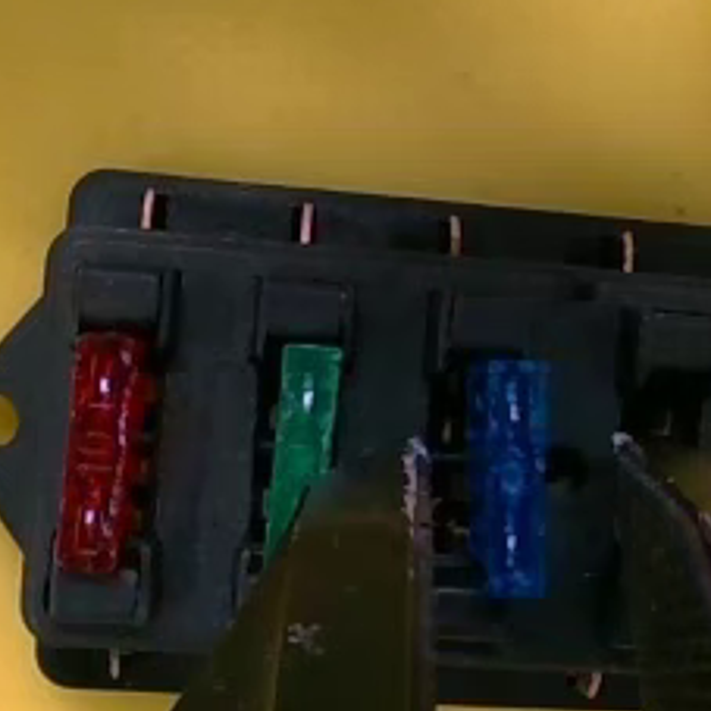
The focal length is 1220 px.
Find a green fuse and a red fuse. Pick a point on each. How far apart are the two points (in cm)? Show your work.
Green fuse: pixel (311, 371), depth ≈ 11.4 cm
Red fuse: pixel (111, 364), depth ≈ 11.1 cm
Gap in the image plane ≈ 1.8 cm
Depth gap = 11.4 - 11.1 = 0.3 cm
Straight-line distance = √(gap in the image plane² + depth gap²) = √(1.8² + 0.3²) = 1.8 cm
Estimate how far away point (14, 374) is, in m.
0.120
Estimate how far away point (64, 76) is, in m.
0.129
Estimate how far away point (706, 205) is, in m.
0.138
